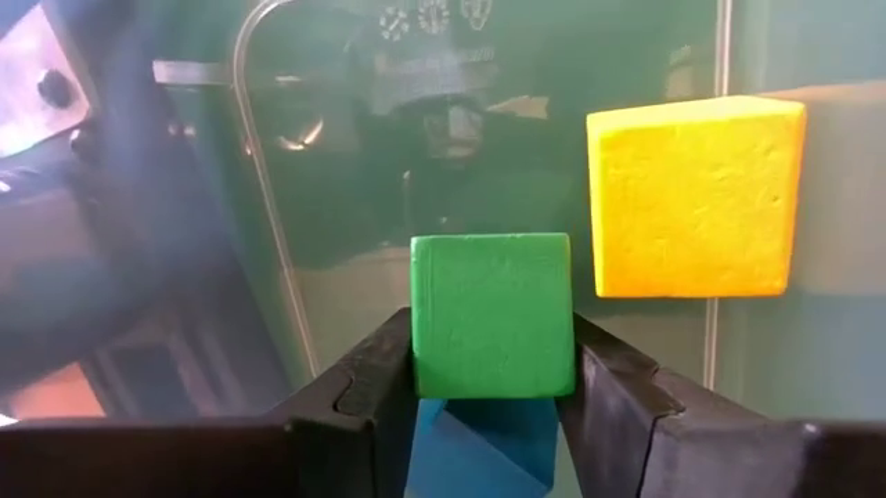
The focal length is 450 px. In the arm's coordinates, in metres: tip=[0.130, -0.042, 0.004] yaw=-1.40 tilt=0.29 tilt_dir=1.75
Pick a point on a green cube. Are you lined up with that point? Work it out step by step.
Green cube: pixel (490, 332)
Spot straight below the gripper: (487, 331)
Error right in the picture ~ 0.006 m
Error up in the picture ~ 0.014 m
Picture right, in the arm's axes = (cos(yaw), sin(yaw)) = (cos(-1.40), sin(-1.40)) = (0.170, -0.985)
Picture up, in the arm's axes = (-sin(yaw), cos(yaw)) = (0.985, 0.170)
Move = error right * picture right + error up * picture up = 0.006 * (0.170, -0.985) + 0.014 * (0.985, 0.170) = (0.015, -0.004) m
New position = tip + move = (0.130, -0.042) + (0.015, -0.004) = (0.145, -0.046) m
Length of the move = sqrt(0.015**2 + (-0.004)**2) = 0.016 m
Lined up (within 0.02 m)? 0.016 < 0.02, so yes
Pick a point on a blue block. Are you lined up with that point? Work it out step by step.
Blue block: pixel (478, 450)
Spot straight below the gripper: (487, 331)
Error right in the picture ~ 0.004 m
Error up in the picture ~ -0.013 m
Picture right, in the arm's axes = (cos(yaw), sin(yaw)) = (cos(-1.40), sin(-1.40)) = (0.170, -0.985)
Picture up, in the arm's axes = (-sin(yaw), cos(yaw)) = (0.985, 0.170)
Move = error right * picture right + error up * picture up = 0.004 * (0.170, -0.985) + (-0.013) * (0.985, 0.170) = (-0.012, -0.006) m
New position = tip + move = (0.130, -0.042) + (-0.012, -0.006) = (0.118, -0.048) m
Length of the move = sqrt((-0.012)**2 + (-0.006)**2) = 0.013 m
Lined up (within 0.02 m)? 0.013 < 0.02, so yes
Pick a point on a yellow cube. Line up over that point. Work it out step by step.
Yellow cube: pixel (692, 194)
Spot straight below the gripper: (487, 331)
Error right in the picture ~ 0.037 m
Error up in the picture ~ 0.038 m
Picture right, in the arm's axes = (cos(yaw), sin(yaw)) = (cos(-1.40), sin(-1.40)) = (0.170, -0.985)
Picture up, in the arm's axes = (-sin(yaw), cos(yaw)) = (0.985, 0.170)
Move = error right * picture right + error up * picture up = 0.037 * (0.170, -0.985) + 0.038 * (0.985, 0.170) = (0.044, -0.030) m
New position = tip + move = (0.130, -0.042) + (0.044, -0.030) = (0.174, -0.072) m
Length of the move = sqrt(0.044**2 + (-0.030)**2) = 0.053 m
Lined up before the move (within 0.02 m)? 0.053 >= 0.02, so no
